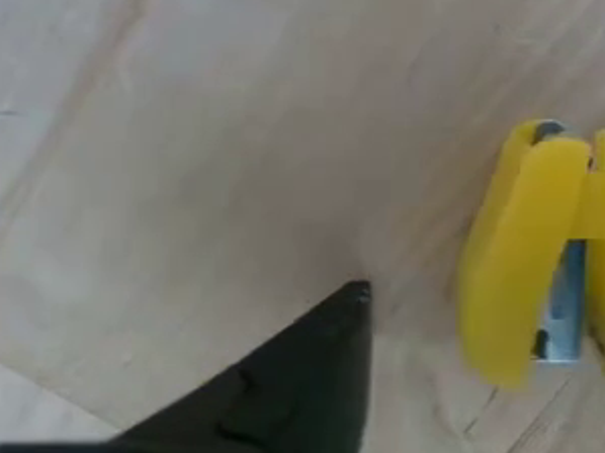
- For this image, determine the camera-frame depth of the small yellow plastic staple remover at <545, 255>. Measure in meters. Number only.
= 0.087
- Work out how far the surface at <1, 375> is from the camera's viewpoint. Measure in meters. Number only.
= 0.128
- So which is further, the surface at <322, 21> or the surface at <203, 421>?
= surface at <322, 21>
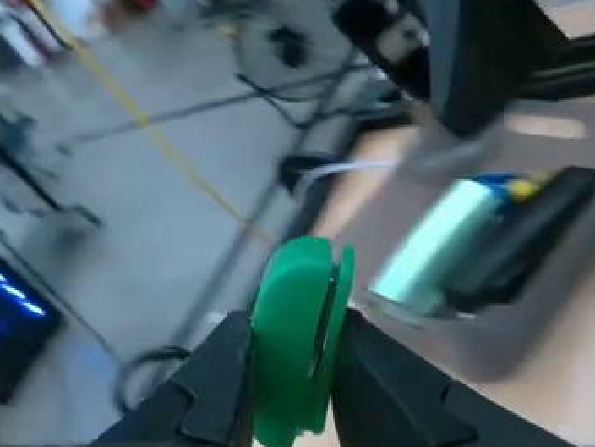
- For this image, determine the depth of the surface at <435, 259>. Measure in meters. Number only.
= 0.406
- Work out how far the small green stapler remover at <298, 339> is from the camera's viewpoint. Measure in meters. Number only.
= 0.094
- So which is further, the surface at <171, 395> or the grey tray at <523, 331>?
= grey tray at <523, 331>
